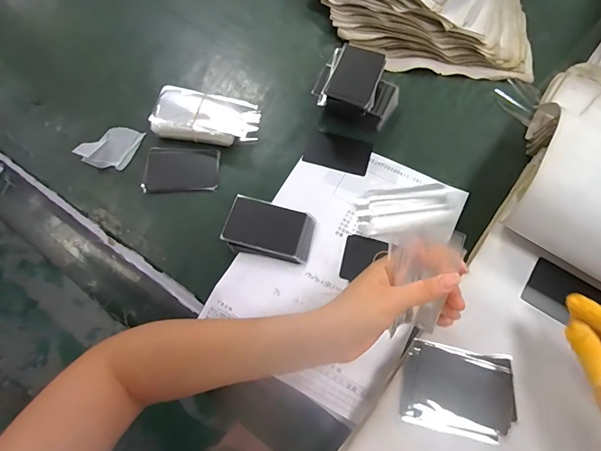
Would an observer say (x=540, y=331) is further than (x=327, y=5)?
No

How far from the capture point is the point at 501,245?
0.392m

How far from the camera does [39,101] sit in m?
0.537

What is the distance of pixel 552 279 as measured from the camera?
14.71 inches

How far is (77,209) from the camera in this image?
0.477m

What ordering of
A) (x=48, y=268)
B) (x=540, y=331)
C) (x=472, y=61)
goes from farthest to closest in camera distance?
1. (x=48, y=268)
2. (x=472, y=61)
3. (x=540, y=331)

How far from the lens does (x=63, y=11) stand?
2.038 feet

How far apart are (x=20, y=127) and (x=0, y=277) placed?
989 mm

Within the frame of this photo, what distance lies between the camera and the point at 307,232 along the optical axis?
1.441ft

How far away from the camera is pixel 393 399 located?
13.48 inches

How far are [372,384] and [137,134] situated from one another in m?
0.419

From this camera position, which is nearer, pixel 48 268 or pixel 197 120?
pixel 197 120

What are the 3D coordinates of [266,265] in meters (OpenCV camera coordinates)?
(-0.037, 0.045, 0.435)

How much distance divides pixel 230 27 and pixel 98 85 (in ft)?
0.667

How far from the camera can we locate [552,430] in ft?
1.050

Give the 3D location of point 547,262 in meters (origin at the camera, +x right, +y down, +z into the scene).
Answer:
(0.257, 0.038, 0.381)

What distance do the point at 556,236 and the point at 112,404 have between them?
16.59 inches

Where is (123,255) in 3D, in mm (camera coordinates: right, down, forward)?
(-206, 35, 464)

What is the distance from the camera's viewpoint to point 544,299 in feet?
1.201

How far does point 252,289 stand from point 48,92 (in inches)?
15.51

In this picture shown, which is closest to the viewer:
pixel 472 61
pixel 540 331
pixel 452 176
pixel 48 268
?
pixel 540 331

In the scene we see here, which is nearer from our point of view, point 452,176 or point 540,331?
point 540,331

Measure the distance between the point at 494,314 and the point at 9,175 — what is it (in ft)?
1.944
